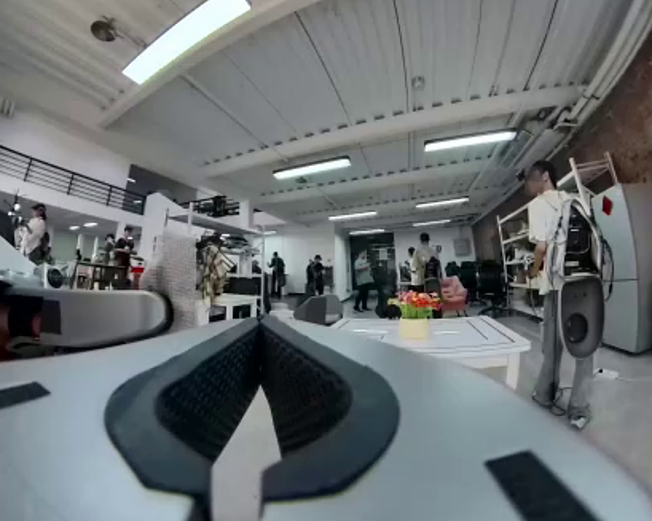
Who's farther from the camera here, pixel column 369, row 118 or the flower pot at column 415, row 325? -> pixel column 369, row 118
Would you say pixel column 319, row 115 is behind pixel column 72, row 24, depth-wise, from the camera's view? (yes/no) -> Yes.
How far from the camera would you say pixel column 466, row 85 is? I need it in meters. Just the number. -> 2.24
